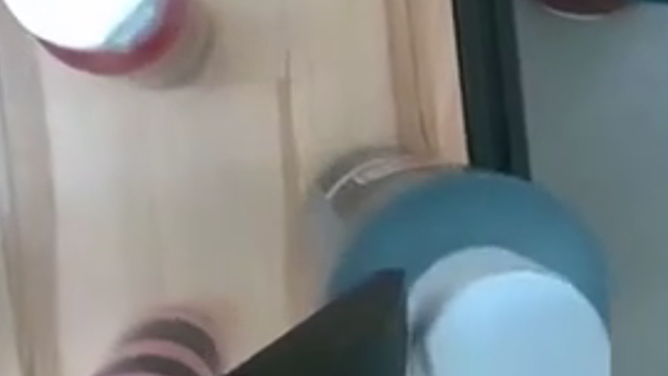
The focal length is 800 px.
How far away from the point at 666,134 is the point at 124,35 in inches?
41.20

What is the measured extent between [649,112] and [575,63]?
13.1cm

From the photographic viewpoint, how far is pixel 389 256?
0.420 ft

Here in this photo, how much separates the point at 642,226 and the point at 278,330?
93.4 cm

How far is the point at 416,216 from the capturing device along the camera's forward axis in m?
0.130

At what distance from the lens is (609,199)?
3.530 feet

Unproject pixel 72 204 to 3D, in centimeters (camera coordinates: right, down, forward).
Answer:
(-7.6, 0.4, 26.0)

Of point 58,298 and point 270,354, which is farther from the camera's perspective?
point 58,298

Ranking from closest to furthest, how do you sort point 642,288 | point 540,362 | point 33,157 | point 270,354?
point 270,354
point 540,362
point 33,157
point 642,288

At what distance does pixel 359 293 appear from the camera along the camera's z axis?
9.5 cm

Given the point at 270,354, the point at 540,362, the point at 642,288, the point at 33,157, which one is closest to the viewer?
the point at 270,354

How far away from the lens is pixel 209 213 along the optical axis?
26.2cm

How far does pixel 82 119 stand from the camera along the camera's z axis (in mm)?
258

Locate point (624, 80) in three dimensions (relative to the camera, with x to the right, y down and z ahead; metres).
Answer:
(0.405, -0.150, 1.067)

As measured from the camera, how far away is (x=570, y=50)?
3.475 feet

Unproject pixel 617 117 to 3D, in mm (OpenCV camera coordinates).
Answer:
(394, -98, 1069)

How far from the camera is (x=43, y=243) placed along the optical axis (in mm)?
260

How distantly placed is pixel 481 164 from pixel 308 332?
19.0cm

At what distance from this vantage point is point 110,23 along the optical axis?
160 mm

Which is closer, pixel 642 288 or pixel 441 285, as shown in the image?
pixel 441 285

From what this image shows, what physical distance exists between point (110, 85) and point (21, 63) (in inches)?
0.99

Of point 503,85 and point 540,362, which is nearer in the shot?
point 540,362
